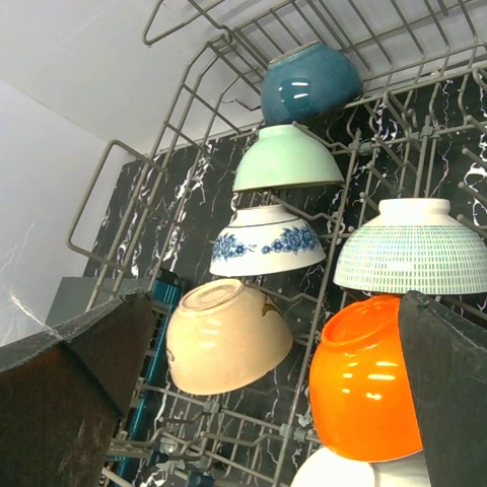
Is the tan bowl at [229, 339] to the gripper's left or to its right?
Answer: Left.
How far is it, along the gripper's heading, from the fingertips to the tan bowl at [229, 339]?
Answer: 89 mm.
